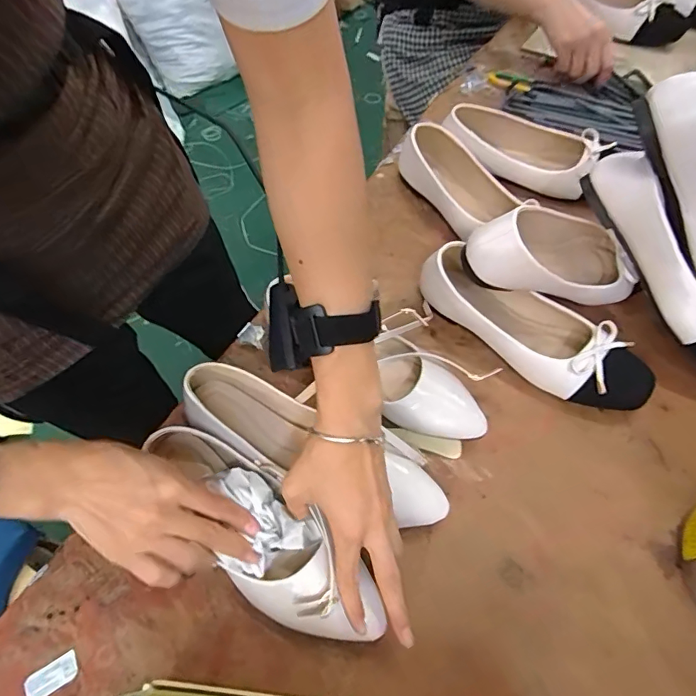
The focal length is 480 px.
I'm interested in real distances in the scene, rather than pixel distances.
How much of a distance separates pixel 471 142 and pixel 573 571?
51.6 cm

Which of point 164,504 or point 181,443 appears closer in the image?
point 164,504

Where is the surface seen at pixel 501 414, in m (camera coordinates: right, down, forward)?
(0.156, 0.068, 0.485)

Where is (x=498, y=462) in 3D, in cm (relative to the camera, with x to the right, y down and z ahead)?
(14.6, 11.1, 46.1)

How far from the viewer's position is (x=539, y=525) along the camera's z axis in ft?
1.396

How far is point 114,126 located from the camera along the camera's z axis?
1.424 feet

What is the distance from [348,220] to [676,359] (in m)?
0.416

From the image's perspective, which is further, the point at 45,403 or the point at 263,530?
the point at 45,403

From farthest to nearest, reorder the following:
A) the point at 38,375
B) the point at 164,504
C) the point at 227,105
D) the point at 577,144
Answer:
the point at 227,105 → the point at 577,144 → the point at 38,375 → the point at 164,504

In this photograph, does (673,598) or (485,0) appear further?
(485,0)

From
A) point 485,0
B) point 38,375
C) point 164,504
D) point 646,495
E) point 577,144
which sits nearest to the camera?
point 164,504

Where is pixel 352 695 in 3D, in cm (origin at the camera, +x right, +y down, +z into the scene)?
(0.4, 26.9, 36.5)

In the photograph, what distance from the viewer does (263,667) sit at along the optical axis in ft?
1.244

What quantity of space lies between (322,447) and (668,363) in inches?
15.65

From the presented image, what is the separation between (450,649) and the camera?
15.17 inches

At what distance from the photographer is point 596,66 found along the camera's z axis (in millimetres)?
718

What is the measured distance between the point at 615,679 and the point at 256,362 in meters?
0.426

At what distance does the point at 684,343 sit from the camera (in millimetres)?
467

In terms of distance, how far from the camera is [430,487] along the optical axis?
1.394ft

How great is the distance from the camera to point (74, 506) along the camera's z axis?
33.7cm

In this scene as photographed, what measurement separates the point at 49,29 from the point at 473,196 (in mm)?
466

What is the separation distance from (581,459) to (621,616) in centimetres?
13.3

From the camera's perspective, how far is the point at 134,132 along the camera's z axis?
0.470m
